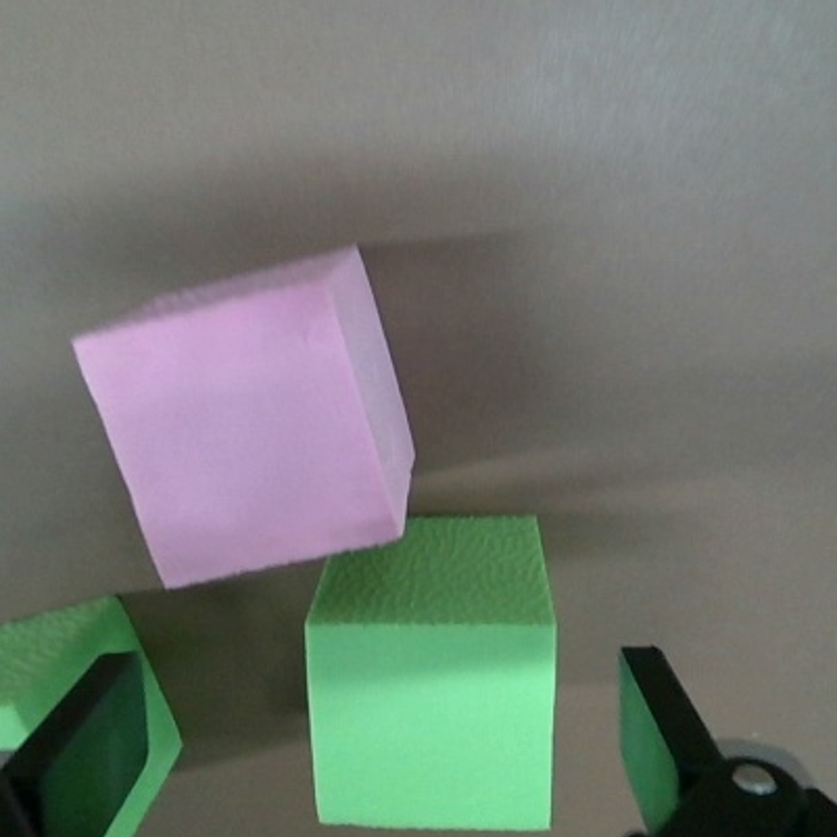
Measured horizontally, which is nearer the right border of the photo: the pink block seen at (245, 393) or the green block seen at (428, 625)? the green block
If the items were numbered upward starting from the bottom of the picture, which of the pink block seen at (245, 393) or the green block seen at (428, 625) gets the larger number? the pink block
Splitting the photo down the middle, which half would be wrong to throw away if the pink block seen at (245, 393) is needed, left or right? left
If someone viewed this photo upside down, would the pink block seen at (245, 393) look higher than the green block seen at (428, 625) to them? no
